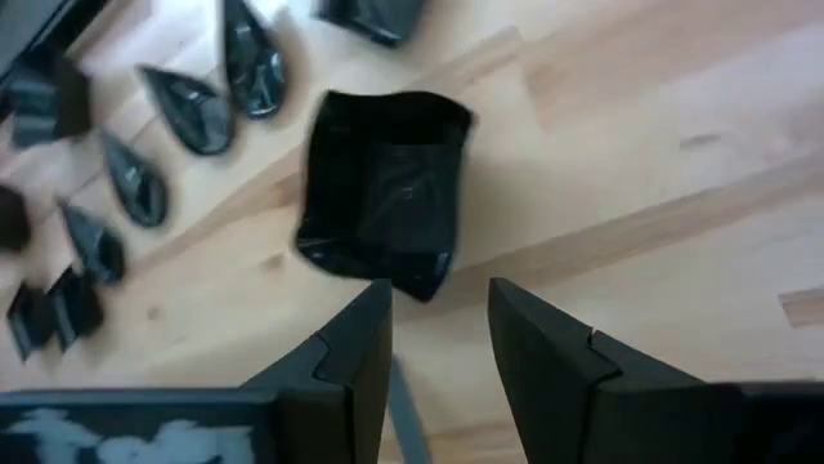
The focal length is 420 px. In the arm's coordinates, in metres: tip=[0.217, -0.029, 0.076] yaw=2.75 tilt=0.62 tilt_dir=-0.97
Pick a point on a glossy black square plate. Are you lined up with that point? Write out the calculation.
Glossy black square plate: at (384, 190)
Spot straight below the gripper: (538, 264)
Error right in the picture ≈ -0.083 m
Error up in the picture ≈ 0.035 m
Picture right, in the arm's axes = (cos(yaw), sin(yaw)) = (cos(2.75), sin(2.75)) = (-0.924, 0.382)
Picture up, in the arm's axes = (-sin(yaw), cos(yaw)) = (-0.382, -0.924)
Move = error right × picture right + error up × picture up = -0.083 × (-0.924, 0.382) + 0.035 × (-0.382, -0.924) = (0.063, -0.064) m
Goal = tip + move = (0.217, -0.029) + (0.063, -0.064) = (0.280, -0.093) m
Length of the move = √(0.063² + (-0.064)²) = 0.090 m
Lined up (within 0.02 m)? 0.090 ≥ 0.02, so no
